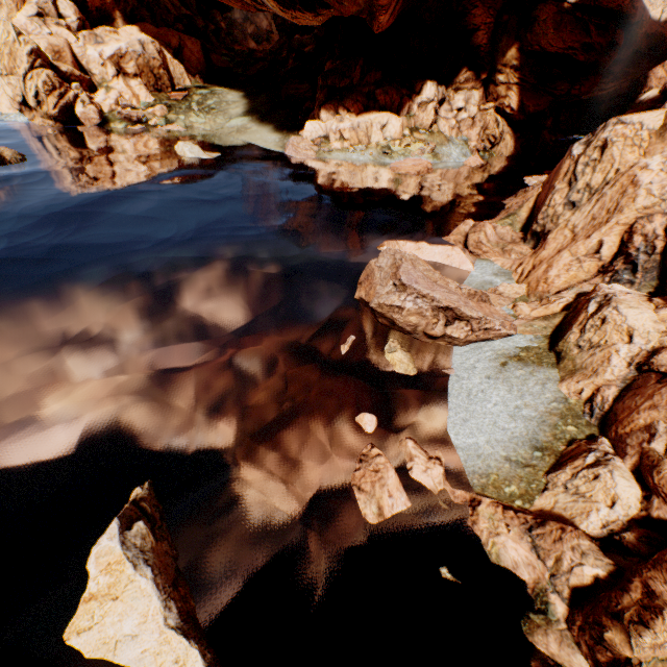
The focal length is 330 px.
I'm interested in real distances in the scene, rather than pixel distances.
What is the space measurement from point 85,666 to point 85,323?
9.46 meters

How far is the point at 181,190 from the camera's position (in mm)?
22688

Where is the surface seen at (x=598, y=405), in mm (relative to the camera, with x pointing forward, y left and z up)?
(8430, -6704, -1831)

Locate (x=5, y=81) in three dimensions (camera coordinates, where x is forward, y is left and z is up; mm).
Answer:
(34375, 33784, 25942)

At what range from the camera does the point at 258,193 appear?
23.4 metres

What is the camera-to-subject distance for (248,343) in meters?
11.1

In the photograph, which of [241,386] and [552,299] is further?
[552,299]

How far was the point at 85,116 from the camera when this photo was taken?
118 feet

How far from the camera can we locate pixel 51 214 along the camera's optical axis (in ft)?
59.4

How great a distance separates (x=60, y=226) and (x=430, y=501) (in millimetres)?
20894

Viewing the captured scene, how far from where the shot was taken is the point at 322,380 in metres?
10.0

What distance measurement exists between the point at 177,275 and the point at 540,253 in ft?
51.6

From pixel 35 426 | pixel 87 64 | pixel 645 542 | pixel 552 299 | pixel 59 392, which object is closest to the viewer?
pixel 645 542

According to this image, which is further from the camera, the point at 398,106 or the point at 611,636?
the point at 398,106

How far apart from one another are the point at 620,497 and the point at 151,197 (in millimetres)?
25558

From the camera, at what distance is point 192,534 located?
6.63 metres

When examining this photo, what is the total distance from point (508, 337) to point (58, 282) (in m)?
17.1

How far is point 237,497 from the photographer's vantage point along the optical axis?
7.23m

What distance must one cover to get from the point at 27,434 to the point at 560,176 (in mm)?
21501

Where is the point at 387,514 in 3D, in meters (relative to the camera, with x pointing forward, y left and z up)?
(7.14, -1.15, -3.87)

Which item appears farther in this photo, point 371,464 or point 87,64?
point 87,64

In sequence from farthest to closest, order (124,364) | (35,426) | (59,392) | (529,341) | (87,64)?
1. (87,64)
2. (529,341)
3. (124,364)
4. (59,392)
5. (35,426)

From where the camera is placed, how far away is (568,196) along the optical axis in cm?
1464
